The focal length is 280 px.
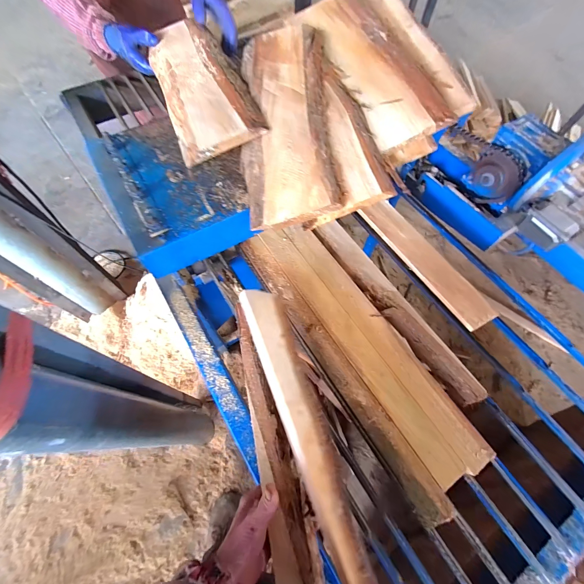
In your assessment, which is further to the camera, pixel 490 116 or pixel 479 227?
pixel 490 116

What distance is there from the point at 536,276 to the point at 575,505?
1.70 metres

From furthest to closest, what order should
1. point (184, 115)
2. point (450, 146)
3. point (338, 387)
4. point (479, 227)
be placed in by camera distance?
1. point (450, 146)
2. point (479, 227)
3. point (184, 115)
4. point (338, 387)

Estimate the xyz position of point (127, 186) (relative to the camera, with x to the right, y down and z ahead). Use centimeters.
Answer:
(-30.0, -19.3, 51.9)

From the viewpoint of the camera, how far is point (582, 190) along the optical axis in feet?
1.76

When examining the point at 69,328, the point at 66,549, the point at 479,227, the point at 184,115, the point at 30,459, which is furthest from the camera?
the point at 69,328

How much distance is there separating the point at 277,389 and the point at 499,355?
1.57 metres

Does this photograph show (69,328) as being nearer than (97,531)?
No

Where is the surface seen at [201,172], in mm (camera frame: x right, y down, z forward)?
(-171, -226, 539)

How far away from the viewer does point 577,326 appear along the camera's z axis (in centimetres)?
151.4

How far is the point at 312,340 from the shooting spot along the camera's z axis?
20.80 inches

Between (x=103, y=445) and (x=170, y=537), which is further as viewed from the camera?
(x=170, y=537)

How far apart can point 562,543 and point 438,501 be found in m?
0.19

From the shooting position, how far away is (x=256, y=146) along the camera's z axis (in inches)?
21.14

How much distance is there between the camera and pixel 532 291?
162.6 cm

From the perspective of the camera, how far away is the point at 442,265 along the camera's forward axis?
1.977ft

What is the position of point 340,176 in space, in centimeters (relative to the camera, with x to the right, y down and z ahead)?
(8.2, -19.4, 48.0)

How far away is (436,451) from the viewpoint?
453 mm

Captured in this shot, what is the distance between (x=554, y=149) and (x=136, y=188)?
83.5cm

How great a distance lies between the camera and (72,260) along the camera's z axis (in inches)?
44.67

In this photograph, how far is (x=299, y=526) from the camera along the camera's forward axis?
0.39 metres

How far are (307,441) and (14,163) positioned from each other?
253.6 centimetres

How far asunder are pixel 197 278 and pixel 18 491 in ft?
4.29
